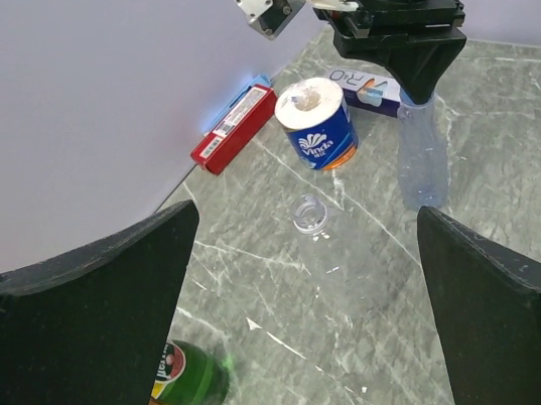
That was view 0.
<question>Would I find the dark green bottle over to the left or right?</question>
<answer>left</answer>
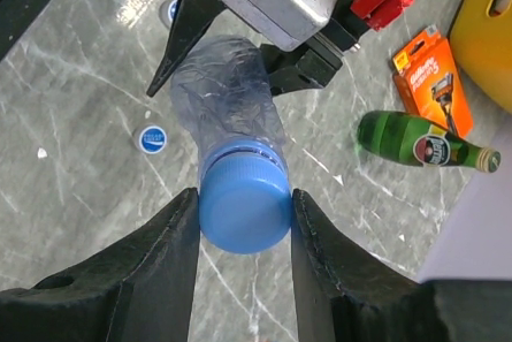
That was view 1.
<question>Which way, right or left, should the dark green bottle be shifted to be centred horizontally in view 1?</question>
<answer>left</answer>
